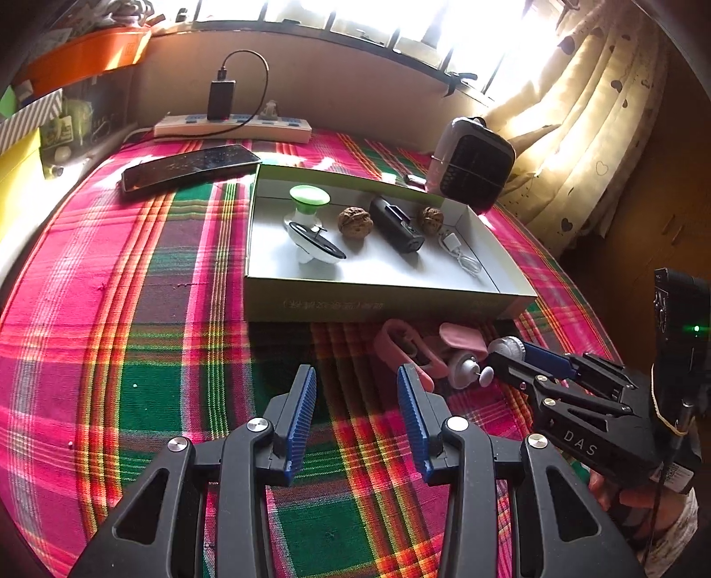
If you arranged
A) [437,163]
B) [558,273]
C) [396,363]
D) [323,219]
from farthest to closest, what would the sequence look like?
[558,273]
[437,163]
[323,219]
[396,363]

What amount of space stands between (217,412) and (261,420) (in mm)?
53

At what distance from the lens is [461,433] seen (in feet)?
0.235

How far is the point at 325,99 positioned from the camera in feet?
1.482

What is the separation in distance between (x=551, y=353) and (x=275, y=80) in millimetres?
613

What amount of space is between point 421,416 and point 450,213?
0.278m

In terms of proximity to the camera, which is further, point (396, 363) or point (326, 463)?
point (396, 363)

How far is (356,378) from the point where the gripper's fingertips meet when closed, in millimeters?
22

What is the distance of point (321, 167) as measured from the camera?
32.4 cm

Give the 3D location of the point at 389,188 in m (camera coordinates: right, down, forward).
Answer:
(0.034, -0.116, 0.262)

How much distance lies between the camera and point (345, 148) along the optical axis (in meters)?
0.420

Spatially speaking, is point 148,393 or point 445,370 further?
point 445,370

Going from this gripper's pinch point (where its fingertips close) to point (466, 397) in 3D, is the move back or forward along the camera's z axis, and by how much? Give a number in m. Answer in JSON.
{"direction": "forward", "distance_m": 0.033}

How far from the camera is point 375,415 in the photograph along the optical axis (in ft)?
0.456

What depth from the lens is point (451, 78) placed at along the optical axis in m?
0.450

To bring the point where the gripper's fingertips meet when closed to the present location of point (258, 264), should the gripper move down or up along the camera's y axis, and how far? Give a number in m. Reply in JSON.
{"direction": "up", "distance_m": 0.060}

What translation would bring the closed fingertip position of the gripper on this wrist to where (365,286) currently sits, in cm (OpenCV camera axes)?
(0.6, -4.3, 1.6)

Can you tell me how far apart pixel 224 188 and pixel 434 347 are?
0.238 m

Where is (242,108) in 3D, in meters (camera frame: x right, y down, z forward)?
(-0.228, -0.391, 0.418)

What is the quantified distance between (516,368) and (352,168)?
33.0 cm

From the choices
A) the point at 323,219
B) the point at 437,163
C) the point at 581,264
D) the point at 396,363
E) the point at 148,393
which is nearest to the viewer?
the point at 148,393

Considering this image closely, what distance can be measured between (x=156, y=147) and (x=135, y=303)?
29.8cm

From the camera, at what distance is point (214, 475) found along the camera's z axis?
0.207ft

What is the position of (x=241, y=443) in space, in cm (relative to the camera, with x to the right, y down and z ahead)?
(-3.3, 4.1, 6.7)

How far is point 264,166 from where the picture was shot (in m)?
0.212

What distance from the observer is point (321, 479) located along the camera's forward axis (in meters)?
0.108
